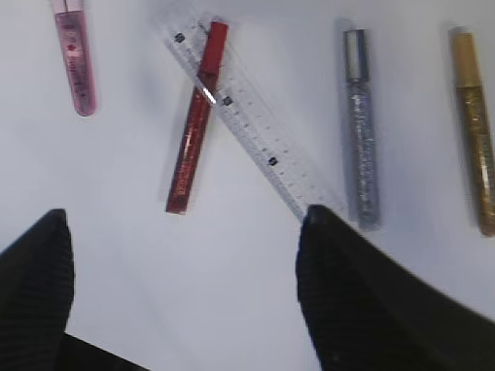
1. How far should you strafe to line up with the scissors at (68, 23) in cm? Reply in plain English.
In the left-right direction, the scissors at (68, 23) are displaced from the claw by 7.0 cm to the left.
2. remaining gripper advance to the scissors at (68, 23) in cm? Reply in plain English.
The forward offset of the scissors at (68, 23) from the gripper's fingertips along the tool axis is 21.4 cm.
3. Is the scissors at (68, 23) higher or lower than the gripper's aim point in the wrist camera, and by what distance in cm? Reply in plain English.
In tool coordinates, the vertical delta from the gripper's pointing axis to the scissors at (68, 23) is 0.1 cm up.
